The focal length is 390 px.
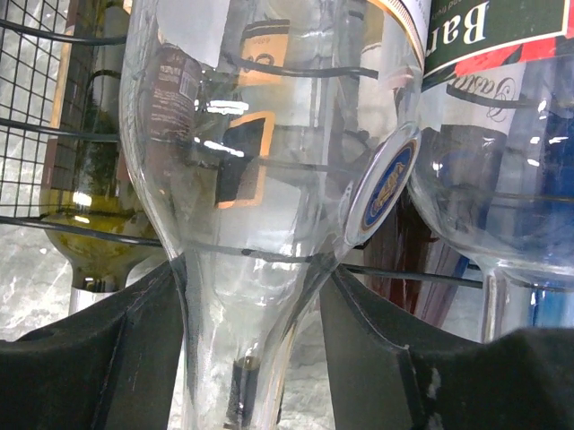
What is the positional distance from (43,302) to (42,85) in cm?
15.6

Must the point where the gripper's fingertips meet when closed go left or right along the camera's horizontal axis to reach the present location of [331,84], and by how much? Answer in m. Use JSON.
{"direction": "right", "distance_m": 0.023}

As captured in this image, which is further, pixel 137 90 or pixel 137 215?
pixel 137 215

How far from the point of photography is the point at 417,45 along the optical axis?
0.103m

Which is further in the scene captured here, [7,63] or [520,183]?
[7,63]

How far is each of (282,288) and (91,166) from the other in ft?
0.449

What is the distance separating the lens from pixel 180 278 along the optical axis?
0.357 ft

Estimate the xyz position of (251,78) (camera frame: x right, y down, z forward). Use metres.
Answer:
(-0.009, -0.034, 0.095)

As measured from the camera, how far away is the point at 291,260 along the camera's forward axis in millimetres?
102

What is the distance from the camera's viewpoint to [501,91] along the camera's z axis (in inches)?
3.81

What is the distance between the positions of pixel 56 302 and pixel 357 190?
0.259 metres

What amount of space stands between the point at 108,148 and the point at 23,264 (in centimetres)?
14.5

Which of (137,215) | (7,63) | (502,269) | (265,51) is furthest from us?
(7,63)

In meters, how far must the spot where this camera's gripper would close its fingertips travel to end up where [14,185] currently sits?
0.221

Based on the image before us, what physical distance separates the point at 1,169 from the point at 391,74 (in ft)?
0.939

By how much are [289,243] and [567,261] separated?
0.250ft

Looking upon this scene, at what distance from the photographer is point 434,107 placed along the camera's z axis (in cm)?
10.8

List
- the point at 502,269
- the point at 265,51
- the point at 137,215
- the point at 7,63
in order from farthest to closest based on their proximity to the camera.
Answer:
the point at 7,63 > the point at 137,215 > the point at 502,269 > the point at 265,51

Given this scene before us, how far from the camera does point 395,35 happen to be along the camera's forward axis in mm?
97

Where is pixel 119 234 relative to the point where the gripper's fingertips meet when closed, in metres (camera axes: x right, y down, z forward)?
(-0.073, -0.008, 0.047)

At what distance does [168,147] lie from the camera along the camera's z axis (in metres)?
0.101

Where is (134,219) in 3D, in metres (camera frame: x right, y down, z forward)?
(-0.081, 0.002, 0.204)

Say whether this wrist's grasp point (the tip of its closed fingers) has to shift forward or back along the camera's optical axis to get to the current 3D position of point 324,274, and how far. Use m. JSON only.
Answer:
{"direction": "back", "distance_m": 0.041}

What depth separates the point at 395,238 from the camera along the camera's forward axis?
0.225m

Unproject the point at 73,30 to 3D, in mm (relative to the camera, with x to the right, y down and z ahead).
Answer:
(-109, -94, 192)

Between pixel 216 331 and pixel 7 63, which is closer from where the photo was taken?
pixel 216 331

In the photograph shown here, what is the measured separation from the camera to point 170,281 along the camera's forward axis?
0.109 meters
